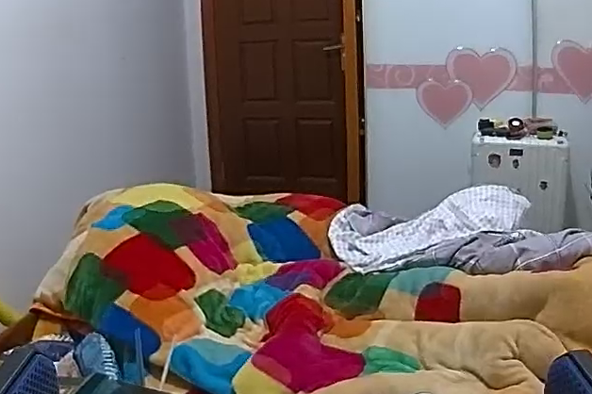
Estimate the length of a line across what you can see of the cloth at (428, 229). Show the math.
Real size ≈ 44.8 cm
Endpoints: (330, 245), (522, 215)
Size in pixels = √((522 - 330)² + (245 - 215)²) = 194 px
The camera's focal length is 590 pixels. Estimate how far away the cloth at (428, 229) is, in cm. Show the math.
Depth = focal length × real size / size in pixels = 590 × 44.8 / 194 = 136.2 cm
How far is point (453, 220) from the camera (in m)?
1.236
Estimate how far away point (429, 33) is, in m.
2.248
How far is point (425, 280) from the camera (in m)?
1.030
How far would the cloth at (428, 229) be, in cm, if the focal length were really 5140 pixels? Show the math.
Depth = focal length × real size / size in pixels = 5140 × 44.8 / 194 = 1187.0 cm
